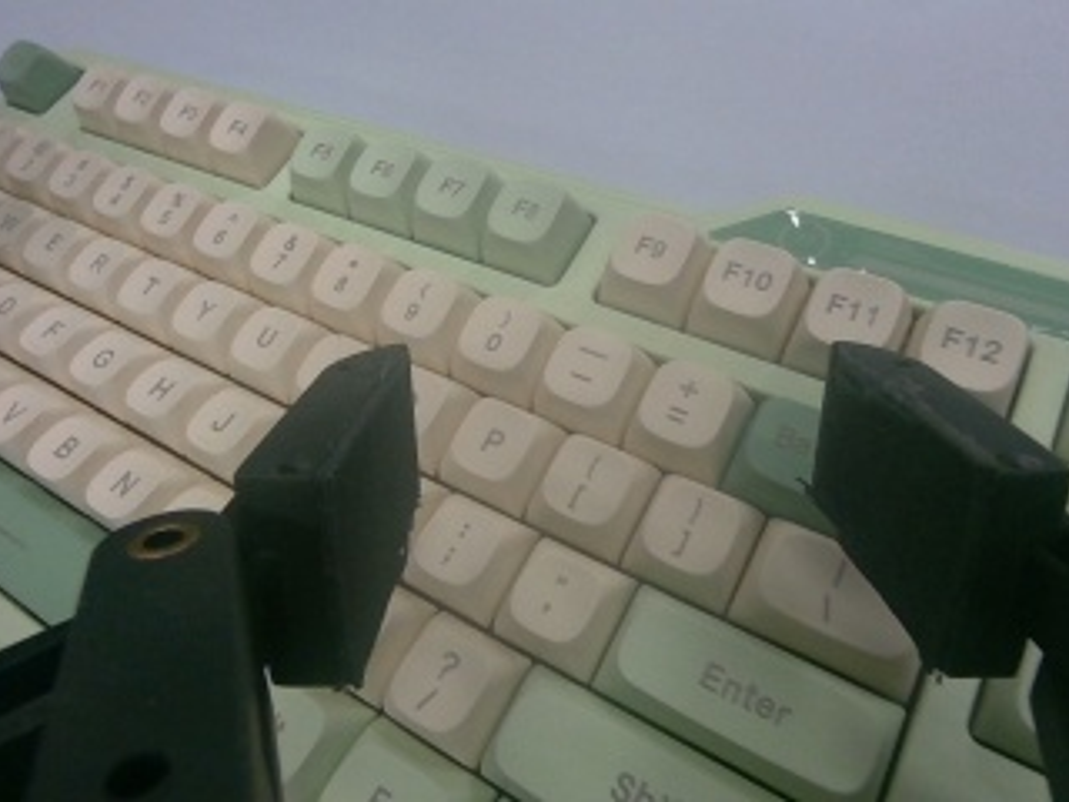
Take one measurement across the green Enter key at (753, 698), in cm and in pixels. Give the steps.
Real size ~ 1.7 cm
Edges: (723, 761), (777, 650)
Apparent size = sqrt((777 - 723)**2 + (761 - 650)**2) = 123 px
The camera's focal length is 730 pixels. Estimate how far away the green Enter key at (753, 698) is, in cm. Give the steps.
Distance = focal length * real size / apparent size = 730 * 1.7 / 123 = 10.1 cm
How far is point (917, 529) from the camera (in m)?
0.077
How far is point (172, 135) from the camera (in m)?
0.184
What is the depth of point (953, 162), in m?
0.188
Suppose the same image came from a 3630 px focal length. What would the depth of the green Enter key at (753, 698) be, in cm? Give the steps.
Distance = focal length * real size / apparent size = 3630 * 1.7 / 123 = 50.2 cm
